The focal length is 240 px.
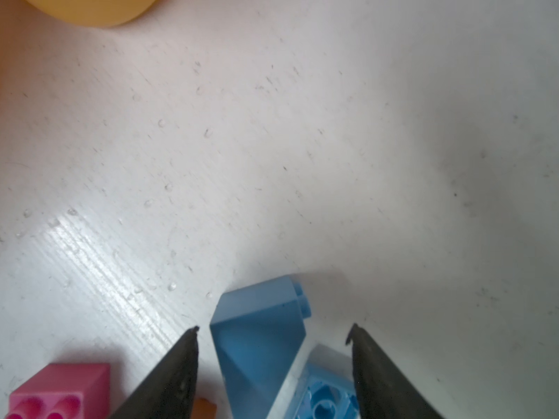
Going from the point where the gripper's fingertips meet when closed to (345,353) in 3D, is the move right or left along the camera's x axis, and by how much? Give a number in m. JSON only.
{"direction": "right", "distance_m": 0.039}

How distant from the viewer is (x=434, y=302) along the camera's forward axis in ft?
0.456

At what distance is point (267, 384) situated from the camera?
0.101 m

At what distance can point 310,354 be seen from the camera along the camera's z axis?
134 millimetres

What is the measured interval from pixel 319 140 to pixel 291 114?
2.0 cm

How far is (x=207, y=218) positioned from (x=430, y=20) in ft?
0.536

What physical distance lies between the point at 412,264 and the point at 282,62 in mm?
128

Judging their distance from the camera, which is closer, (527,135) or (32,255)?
(32,255)

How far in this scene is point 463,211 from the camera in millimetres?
139

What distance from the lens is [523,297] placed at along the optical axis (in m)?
0.144

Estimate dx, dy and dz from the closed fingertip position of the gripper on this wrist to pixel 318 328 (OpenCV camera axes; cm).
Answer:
(2.3, 1.3, 3.8)

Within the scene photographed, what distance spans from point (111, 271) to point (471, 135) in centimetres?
21.2

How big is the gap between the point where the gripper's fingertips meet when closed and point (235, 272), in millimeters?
43

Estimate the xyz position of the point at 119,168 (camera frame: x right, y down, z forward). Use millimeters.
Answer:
(-82, -20, 120)

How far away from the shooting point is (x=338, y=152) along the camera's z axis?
0.429 feet

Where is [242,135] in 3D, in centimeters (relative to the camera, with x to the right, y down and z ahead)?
(-2.0, -3.7, 12.5)

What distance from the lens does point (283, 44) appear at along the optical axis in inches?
4.95

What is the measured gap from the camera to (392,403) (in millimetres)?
65

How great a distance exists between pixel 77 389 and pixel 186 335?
70 mm

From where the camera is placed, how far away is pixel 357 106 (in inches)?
5.16

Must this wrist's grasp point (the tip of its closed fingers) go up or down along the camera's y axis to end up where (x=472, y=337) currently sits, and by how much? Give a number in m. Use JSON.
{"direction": "down", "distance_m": 0.021}

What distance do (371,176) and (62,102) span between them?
16.6cm

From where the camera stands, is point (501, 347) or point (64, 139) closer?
point (64, 139)

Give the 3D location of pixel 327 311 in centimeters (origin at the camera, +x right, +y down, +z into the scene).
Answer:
(2.7, 5.3, 13.3)

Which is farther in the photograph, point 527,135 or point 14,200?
point 527,135
